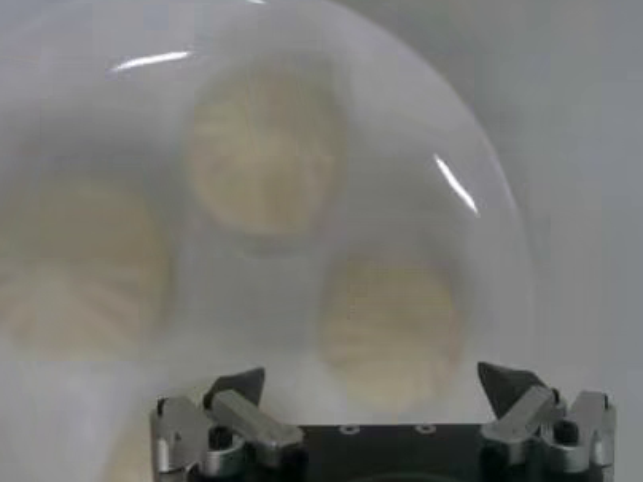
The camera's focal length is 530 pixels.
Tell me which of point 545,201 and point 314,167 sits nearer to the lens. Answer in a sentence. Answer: Point 314,167 is closest.
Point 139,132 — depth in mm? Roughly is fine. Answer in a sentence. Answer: That's 252 mm.
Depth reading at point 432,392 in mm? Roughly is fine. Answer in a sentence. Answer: I'd say 283 mm.
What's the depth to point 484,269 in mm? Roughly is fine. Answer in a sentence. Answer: The camera is 287 mm from point 484,269.
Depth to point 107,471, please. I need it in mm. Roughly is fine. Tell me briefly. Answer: Somewhere near 241 mm.
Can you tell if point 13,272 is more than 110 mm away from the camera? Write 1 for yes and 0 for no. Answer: 1
